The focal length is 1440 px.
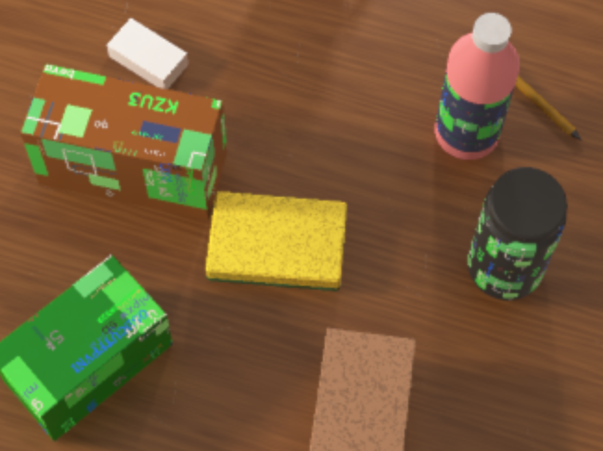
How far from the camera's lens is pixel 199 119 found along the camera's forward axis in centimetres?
120.5

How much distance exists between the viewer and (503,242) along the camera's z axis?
3.751ft

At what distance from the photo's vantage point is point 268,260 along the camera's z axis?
4.067 feet

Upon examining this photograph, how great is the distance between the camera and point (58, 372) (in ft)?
3.766

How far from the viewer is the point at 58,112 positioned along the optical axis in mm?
1207

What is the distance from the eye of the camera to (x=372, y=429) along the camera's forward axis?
1.138 metres

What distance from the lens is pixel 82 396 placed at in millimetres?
1169

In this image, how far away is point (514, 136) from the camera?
131.6cm
